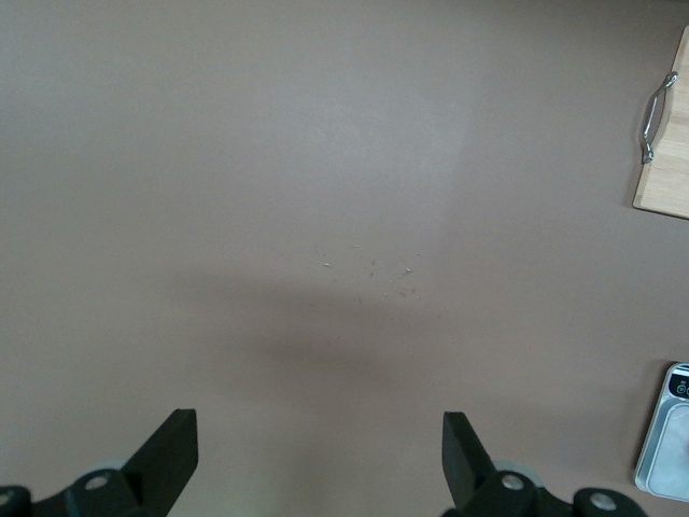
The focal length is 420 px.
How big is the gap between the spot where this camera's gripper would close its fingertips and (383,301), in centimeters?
43.3

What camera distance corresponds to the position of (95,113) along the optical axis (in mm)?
552

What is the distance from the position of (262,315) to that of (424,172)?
301 millimetres

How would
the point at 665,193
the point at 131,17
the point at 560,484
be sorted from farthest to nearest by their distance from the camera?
the point at 560,484, the point at 665,193, the point at 131,17

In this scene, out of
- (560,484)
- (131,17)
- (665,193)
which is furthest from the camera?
(560,484)

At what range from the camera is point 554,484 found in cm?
63.7

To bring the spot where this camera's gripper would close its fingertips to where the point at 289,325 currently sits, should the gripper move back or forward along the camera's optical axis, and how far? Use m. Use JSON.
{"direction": "forward", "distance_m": 0.433}

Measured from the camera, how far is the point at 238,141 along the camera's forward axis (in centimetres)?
55.8

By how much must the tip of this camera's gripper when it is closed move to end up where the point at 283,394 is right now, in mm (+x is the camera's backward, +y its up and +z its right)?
(-448, -131, -84)

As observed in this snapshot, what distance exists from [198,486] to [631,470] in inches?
26.12

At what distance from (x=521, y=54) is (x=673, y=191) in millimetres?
283

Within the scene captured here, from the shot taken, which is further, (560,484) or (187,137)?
(560,484)

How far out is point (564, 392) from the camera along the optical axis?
24.21 inches

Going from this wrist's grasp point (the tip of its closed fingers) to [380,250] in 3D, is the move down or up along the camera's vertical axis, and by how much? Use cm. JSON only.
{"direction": "up", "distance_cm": 8.0}

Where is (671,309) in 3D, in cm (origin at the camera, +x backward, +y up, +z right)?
(-59.7, -6.7, 46.7)

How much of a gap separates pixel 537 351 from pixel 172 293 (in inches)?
20.95

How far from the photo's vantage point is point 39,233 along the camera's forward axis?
575mm

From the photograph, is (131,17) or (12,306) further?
(12,306)

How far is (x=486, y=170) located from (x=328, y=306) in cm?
28.6

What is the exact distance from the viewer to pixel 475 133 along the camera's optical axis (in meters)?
0.559

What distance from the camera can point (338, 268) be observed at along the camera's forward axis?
585 millimetres

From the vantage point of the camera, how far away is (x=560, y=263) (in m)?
0.587

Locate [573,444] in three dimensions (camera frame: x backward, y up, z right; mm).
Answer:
(-627, -274, 342)

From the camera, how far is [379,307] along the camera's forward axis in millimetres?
594

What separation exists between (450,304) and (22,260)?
1.993 feet

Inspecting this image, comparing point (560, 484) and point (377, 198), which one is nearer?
point (377, 198)

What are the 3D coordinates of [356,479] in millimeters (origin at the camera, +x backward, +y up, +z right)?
(-634, -331, 14)
